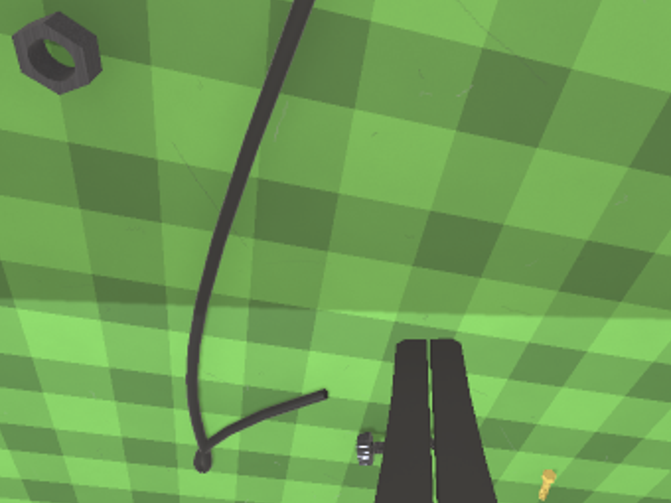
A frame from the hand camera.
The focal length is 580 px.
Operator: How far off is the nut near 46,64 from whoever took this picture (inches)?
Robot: Around 6.2 inches.
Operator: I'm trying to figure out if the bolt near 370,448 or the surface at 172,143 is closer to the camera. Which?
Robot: The surface at 172,143.
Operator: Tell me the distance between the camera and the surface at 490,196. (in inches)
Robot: Around 6.8 inches.
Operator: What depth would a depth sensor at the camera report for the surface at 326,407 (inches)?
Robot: Around 10.1 inches.
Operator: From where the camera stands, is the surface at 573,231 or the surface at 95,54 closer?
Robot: The surface at 95,54.
